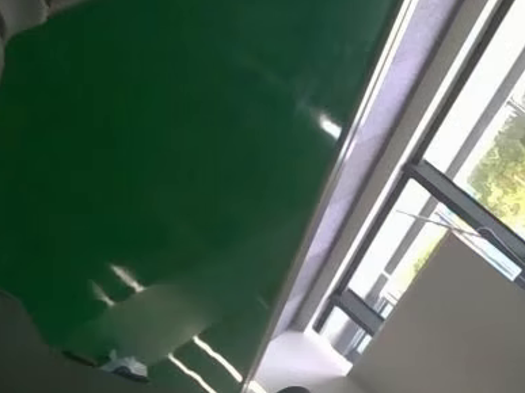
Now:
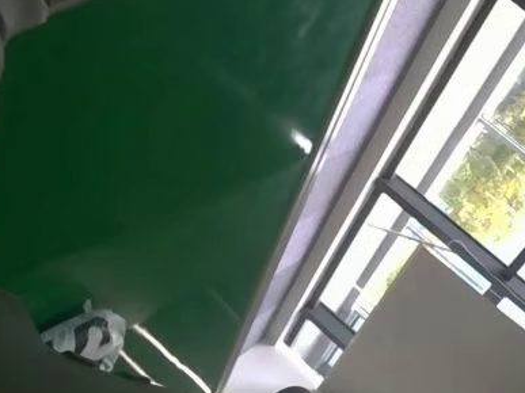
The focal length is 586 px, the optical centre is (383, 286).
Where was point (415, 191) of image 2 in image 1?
[444, 176]
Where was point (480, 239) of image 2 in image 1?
[510, 224]
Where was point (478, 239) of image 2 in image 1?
[507, 224]
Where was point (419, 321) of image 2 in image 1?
[448, 308]
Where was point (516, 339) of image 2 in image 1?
out of view
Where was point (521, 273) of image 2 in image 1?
out of view
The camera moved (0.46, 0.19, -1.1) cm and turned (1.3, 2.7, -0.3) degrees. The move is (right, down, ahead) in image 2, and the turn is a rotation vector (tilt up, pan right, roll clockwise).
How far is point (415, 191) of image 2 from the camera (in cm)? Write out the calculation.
Match in image 1: (444, 176)
Lens distortion: small
With the camera's turn undone = (444, 176) rotated by (-1.3, -2.7, 0.3) degrees = (417, 190)
Shift in x = 417 − 415 = 2 px, too small to triangulate
Depth ≈ 323.8 cm
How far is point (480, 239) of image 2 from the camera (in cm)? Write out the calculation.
Match in image 1: (510, 224)
Lens distortion: small
With the camera's turn undone = (510, 224) rotated by (-1.3, -2.7, 0.3) degrees = (481, 239)
Shift in x = 481 − 480 = 1 px, too small to triangulate
Depth ≈ 316.6 cm
